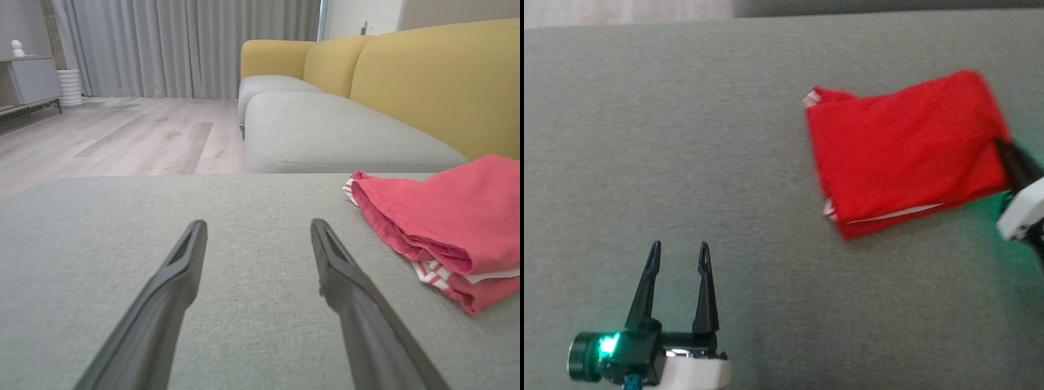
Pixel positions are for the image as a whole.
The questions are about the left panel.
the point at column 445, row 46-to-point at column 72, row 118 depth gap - 1.45 m
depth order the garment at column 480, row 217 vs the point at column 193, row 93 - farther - the point at column 193, row 93
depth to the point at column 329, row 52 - 1.89 m
